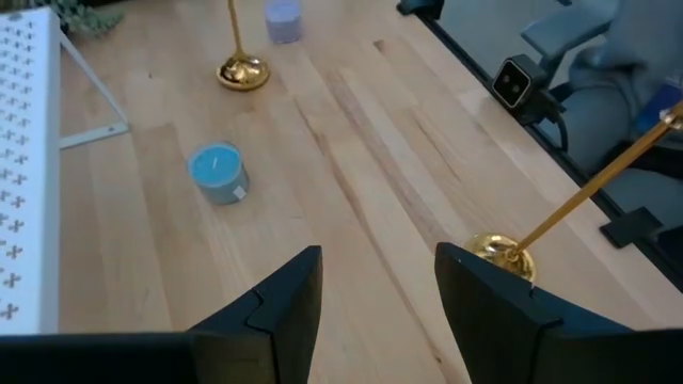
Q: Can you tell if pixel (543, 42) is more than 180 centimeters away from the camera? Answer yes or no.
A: no
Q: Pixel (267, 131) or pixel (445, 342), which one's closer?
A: pixel (445, 342)
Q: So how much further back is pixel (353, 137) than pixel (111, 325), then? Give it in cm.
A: 11.0 centimeters
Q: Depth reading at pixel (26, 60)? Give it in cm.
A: 25.4 centimeters
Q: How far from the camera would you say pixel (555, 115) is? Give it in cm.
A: 38.6 centimeters
